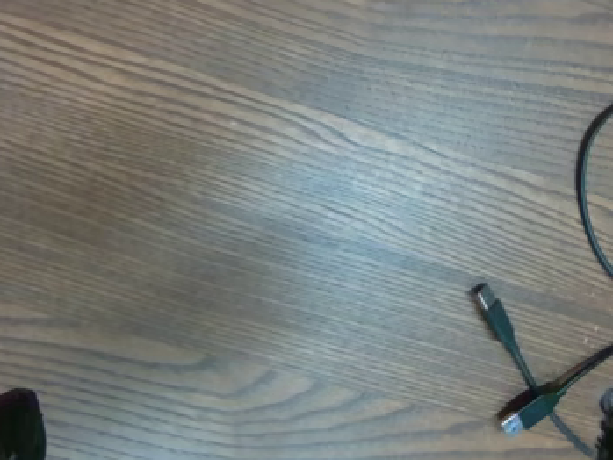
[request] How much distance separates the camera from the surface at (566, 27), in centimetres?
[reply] 36.6 centimetres
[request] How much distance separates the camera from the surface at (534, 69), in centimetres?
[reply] 36.5 centimetres
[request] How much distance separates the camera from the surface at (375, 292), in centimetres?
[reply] 36.1 centimetres
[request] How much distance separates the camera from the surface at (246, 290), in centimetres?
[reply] 35.3 centimetres
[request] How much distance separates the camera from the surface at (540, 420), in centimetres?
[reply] 36.6 centimetres
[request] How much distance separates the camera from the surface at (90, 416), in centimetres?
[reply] 34.8 centimetres
